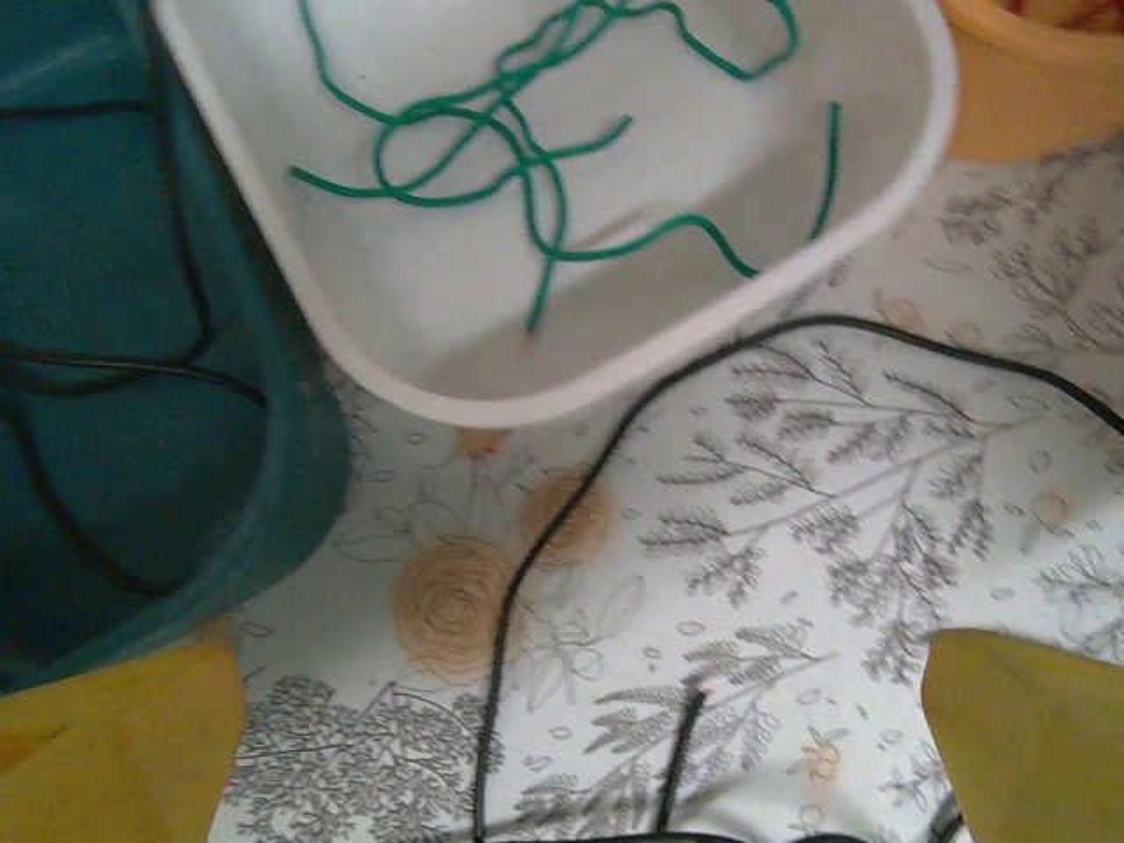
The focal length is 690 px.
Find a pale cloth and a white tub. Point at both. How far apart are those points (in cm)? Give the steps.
Pale cloth: pixel (843, 527), depth ≈ 19.8 cm
White tub: pixel (439, 334), depth ≈ 21.7 cm
Gap in the image plane ≈ 13.4 cm
Depth gap = 21.7 - 19.8 = 1.9 cm
Total distance = √(gap in the image plane² + depth gap²) = √(13.4² + 1.9²) = 13.5 cm
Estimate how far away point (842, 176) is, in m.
0.192
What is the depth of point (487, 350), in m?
0.215
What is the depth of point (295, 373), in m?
0.161
